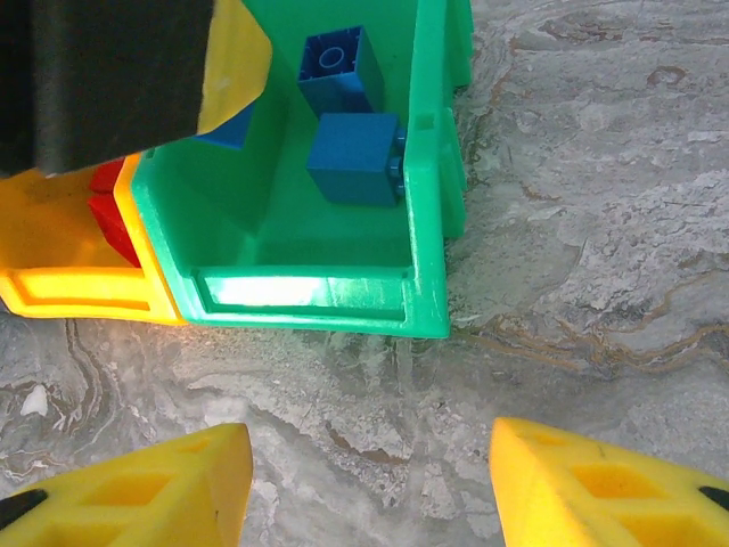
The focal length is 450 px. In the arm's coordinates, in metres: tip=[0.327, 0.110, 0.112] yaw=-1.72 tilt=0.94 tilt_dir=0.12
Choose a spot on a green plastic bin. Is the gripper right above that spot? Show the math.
Green plastic bin: pixel (254, 251)
Where the gripper would land: (453, 461)
Gap right in the picture ≈ -0.092 m
Gap up in the picture ≈ 0.106 m
Picture right, in the arm's axes = (cos(yaw), sin(yaw)) = (cos(-1.72), sin(-1.72)) = (-0.149, -0.989)
Picture up, in the arm's axes = (-sin(yaw), cos(yaw)) = (0.989, -0.149)
Move = gap right × picture right + gap up × picture up = -0.092 × (-0.149, -0.989) + 0.106 × (0.989, -0.149) = (0.119, 0.075) m
New position = tip + move = (0.327, 0.110) + (0.119, 0.075) = (0.446, 0.185) m
Distance to move = √(0.119² + 0.075²) = 0.141 m
Lined up (within 0.02 m)? 0.141 ≥ 0.02, so no
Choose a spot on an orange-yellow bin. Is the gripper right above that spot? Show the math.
Orange-yellow bin: pixel (62, 270)
Where the gripper would land: (453, 461)
Gap right in the picture ≈ -0.179 m
Gap up in the picture ≈ 0.092 m
Picture right, in the arm's axes = (cos(yaw), sin(yaw)) = (cos(-1.72), sin(-1.72)) = (-0.149, -0.989)
Picture up, in the arm's axes = (-sin(yaw), cos(yaw)) = (0.989, -0.149)
Move = gap right × picture right + gap up × picture up = -0.179 × (-0.149, -0.989) + 0.092 × (0.989, -0.149) = (0.118, 0.163) m
New position = tip + move = (0.327, 0.110) + (0.118, 0.163) = (0.445, 0.273) m
Distance to move = √(0.118² + 0.163²) = 0.201 m
Lined up (within 0.02 m)? 0.201 ≥ 0.02, so no
